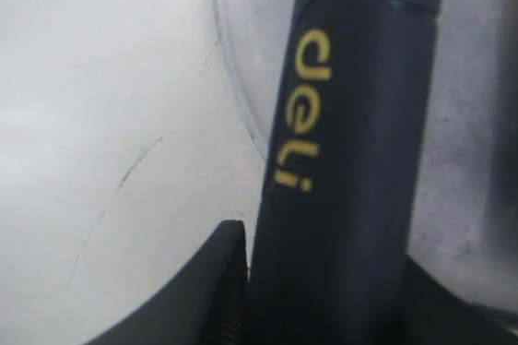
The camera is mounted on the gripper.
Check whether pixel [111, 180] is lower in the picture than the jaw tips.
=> no
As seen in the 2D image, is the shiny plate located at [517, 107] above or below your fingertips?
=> above
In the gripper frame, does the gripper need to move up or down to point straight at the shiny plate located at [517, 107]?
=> up
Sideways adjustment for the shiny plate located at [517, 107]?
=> right: 5.4 cm
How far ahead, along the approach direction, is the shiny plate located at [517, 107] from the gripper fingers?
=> 0.6 cm
